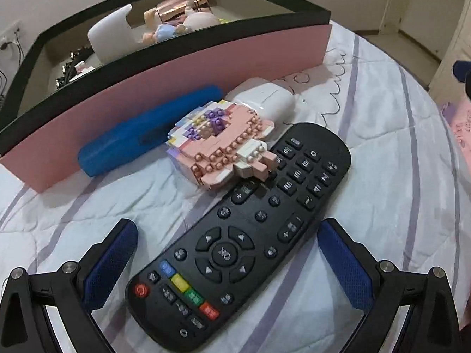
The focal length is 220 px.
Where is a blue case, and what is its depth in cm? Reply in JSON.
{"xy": [146, 130], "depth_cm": 12.3}
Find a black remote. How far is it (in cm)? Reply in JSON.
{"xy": [242, 243], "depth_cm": 9.2}
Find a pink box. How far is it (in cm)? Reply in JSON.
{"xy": [160, 95], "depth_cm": 12.6}
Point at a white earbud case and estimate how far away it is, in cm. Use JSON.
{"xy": [267, 95], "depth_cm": 13.8}
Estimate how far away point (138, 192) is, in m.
0.12
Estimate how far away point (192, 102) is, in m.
0.13
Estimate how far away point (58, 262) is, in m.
0.09
